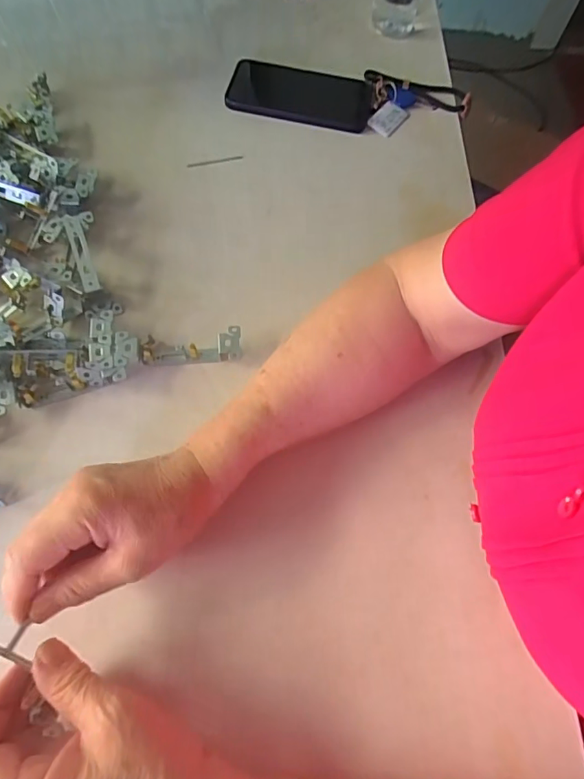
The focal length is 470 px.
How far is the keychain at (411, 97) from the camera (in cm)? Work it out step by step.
Edges: (364, 80), (471, 103)
Real size ≈ 12.8 cm
Size in pixels = √((471 − 364)² + (103 − 80)²) = 109 px
Distance = focal length × real size ÷ size in pixels = 470 × 12.8 ÷ 109 = 55.2 cm
